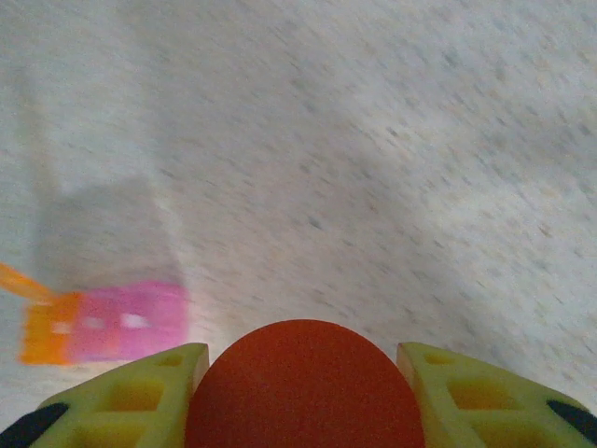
| closest to lens, the round red-orange cap at <303, 386> or the containers at <104, 322> | round red-orange cap |
| point-to-point distance the containers at <104, 322>–the round red-orange cap at <303, 386> (cm) | 16 |
| the spot at pixel <544, 79> to the spot at pixel <370, 346> dist (cm) | 15 |
| range to the spot at pixel <544, 79> (cm) | 16 |
| the spot at pixel <418, 93> z-depth (cm) | 18 |
| range the spot at pixel <555, 398> to the spot at pixel <577, 305> (cm) | 9 |
| Euclidean distance the spot at pixel <514, 77> to the spot at pixel <418, 93> (cm) | 4 |
